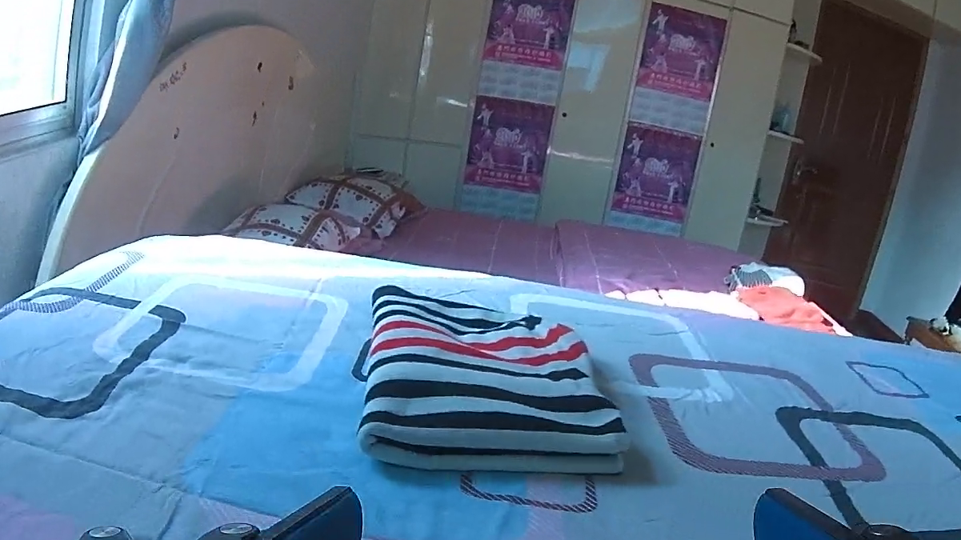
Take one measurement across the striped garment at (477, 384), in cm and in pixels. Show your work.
Actual size: about 21.0 cm
Edges: (367, 372), (607, 399)
Apparent size = sqrt((607 - 367)^2 + (399 - 372)^2) = 242 px
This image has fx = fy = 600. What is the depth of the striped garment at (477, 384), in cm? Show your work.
Distance = focal length * actual size / apparent size = 600 * 21.0 / 242 = 52.1 cm
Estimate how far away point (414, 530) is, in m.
0.399
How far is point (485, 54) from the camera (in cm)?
266.0
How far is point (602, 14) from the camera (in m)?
2.597
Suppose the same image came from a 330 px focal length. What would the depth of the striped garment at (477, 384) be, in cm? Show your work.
Distance = focal length * actual size / apparent size = 330 * 21.0 / 242 = 28.6 cm
